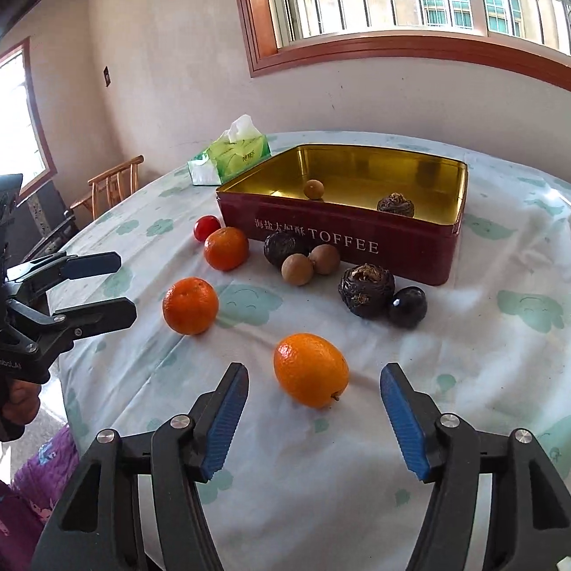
the orange grip opening (inches) = 1.6
depth reading for the orange (inches) = 4.9
